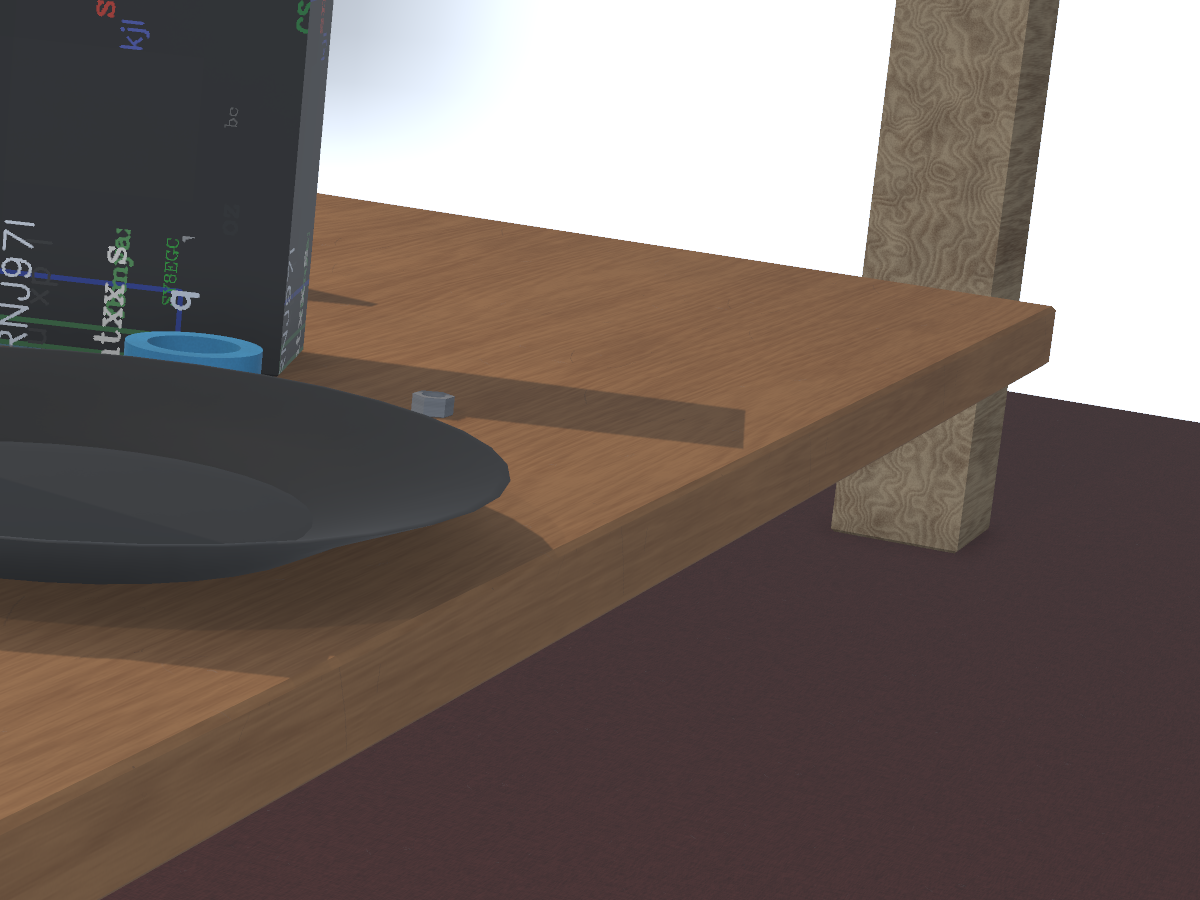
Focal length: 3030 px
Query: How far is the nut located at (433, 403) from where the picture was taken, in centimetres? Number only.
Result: 105.3
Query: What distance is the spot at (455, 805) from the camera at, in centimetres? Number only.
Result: 280.2
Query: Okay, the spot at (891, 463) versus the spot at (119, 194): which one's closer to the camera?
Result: spot at (119, 194)
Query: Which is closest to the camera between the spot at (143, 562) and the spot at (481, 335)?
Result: spot at (143, 562)
